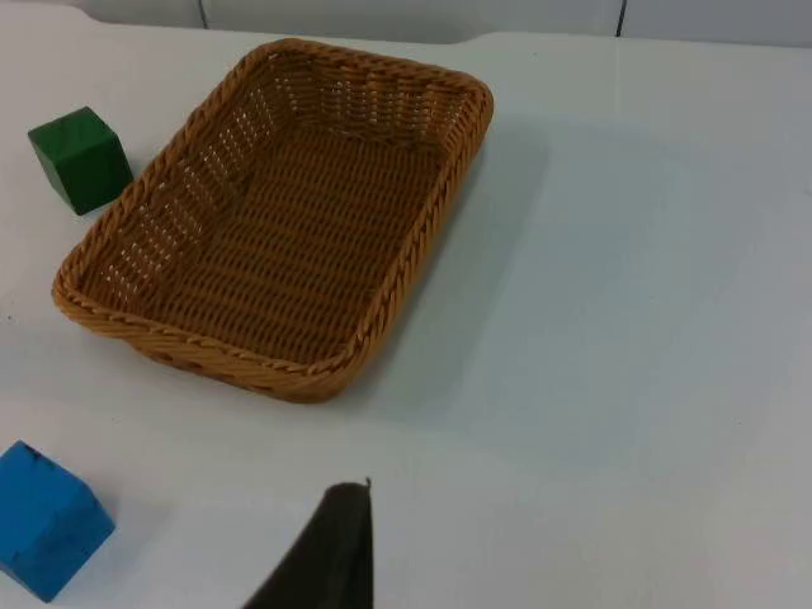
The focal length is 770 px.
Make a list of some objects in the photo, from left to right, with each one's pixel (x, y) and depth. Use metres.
1. blue cube: [51, 522]; 0.369 m
2. green cube: [80, 156]; 0.544 m
3. brown wicker basket: [274, 244]; 0.537 m

